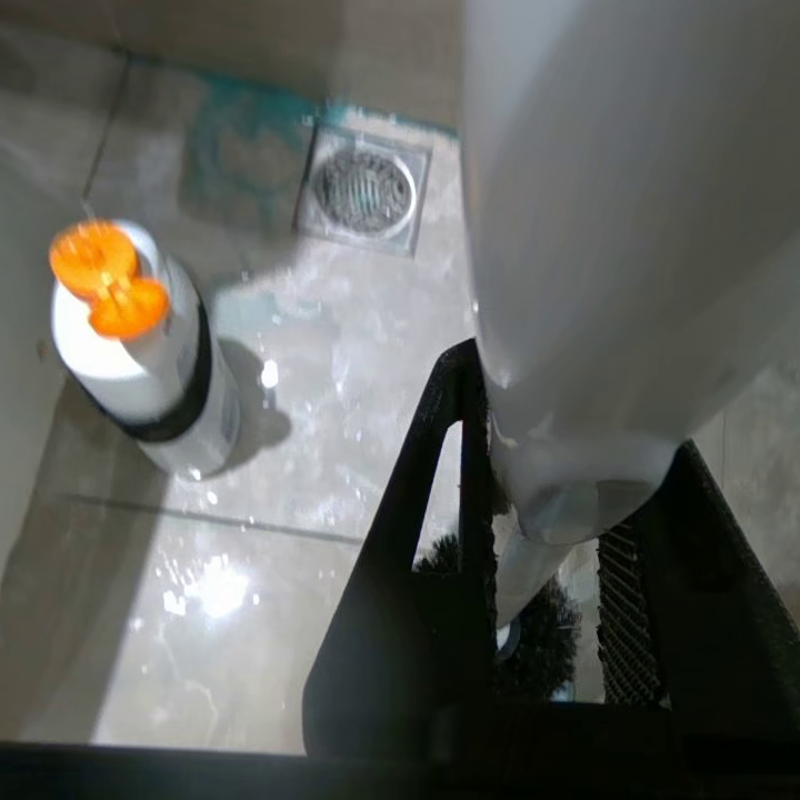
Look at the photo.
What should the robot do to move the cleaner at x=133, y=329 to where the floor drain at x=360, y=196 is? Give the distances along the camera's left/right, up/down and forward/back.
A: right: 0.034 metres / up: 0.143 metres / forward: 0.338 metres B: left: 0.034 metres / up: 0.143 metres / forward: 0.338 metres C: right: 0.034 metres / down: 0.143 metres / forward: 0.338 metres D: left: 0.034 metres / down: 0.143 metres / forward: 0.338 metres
A
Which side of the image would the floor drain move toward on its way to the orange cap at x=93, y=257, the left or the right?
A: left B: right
A
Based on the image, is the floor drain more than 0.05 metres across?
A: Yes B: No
A
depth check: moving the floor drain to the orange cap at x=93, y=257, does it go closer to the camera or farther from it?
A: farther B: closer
B
